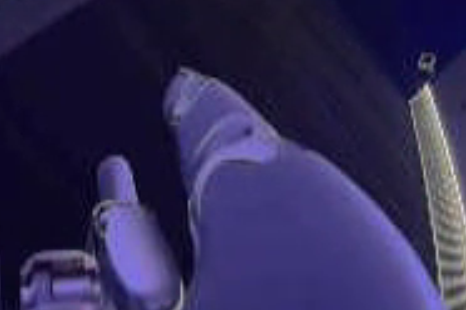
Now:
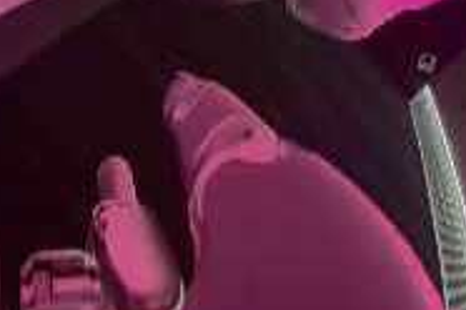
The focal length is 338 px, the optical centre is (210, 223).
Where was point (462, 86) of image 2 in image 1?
[461, 86]
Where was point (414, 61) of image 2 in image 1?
[414, 61]
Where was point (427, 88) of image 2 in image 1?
[426, 88]
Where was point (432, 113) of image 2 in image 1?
[431, 113]
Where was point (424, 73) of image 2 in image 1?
[424, 73]
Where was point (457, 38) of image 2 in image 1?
[457, 40]
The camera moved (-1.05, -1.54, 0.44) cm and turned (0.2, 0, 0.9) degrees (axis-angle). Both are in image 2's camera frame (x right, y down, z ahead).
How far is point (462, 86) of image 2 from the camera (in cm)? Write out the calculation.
Same point in image 1: (461, 86)
Lens distortion: too large to triangulate
Estimated depth ~ 229.0 cm
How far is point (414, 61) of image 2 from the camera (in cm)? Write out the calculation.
Same point in image 1: (414, 61)
Lens distortion: too large to triangulate
Estimated depth ~ 250.2 cm
